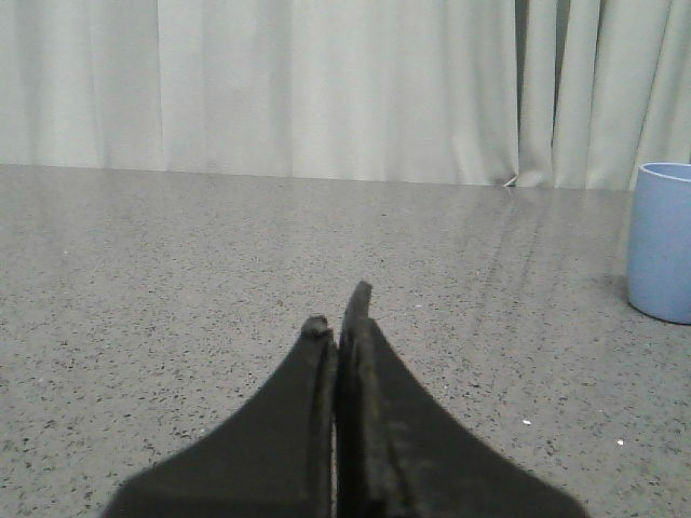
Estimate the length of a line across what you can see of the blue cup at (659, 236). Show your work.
Physical size: about 11.7 cm
Edge pixels: (659, 163), (659, 317)
Apparent size = 317 - 163 = 154 px
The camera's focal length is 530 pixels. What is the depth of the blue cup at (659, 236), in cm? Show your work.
Depth = focal length * physical size / apparent size = 530 * 11.7 / 154 = 40.3 cm
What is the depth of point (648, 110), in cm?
78.7
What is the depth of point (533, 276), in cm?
46.0
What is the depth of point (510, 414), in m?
0.274
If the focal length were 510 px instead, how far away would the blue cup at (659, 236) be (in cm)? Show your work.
Depth = focal length * physical size / apparent size = 510 * 11.7 / 154 = 38.7 cm
